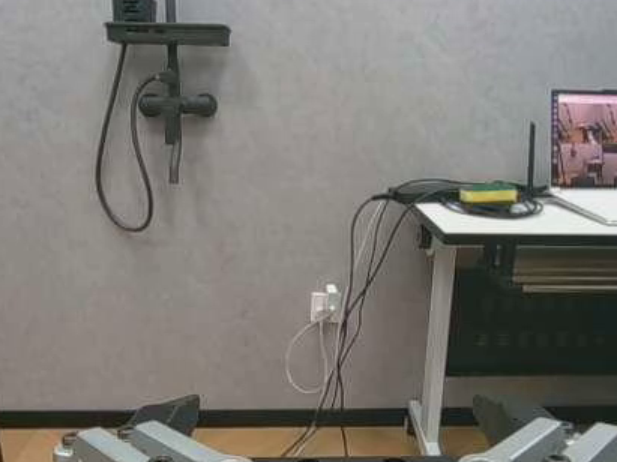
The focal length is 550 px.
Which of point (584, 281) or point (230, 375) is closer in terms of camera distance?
point (584, 281)

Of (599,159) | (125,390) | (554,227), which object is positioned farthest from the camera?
(125,390)

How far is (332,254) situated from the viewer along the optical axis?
4.797ft

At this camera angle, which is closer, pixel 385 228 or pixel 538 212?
pixel 538 212

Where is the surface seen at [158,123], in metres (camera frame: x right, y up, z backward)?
(-0.371, 0.265, -1.344)

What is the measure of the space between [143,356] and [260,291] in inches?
15.24

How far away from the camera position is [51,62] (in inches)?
50.72

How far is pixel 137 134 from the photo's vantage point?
134.4 cm

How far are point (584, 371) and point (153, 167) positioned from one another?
1.219 meters

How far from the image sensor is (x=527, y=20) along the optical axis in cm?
135.7

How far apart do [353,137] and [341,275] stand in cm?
36.9

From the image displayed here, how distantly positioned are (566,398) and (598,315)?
0.401 meters

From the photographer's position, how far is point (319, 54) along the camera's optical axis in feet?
4.382

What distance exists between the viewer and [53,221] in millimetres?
1393

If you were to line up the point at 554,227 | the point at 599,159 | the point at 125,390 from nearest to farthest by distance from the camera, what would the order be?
the point at 554,227 < the point at 599,159 < the point at 125,390

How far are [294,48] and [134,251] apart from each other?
661mm

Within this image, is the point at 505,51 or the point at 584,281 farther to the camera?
the point at 505,51

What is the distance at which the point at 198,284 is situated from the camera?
146.1 centimetres

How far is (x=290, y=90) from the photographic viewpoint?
135.1 centimetres

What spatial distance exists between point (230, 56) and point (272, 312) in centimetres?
67.6

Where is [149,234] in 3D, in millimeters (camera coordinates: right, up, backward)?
(-419, -10, -1419)

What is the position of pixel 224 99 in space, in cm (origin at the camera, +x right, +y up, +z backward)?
(-20.7, 32.3, -134.6)

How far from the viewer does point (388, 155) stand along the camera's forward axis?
1.407 m
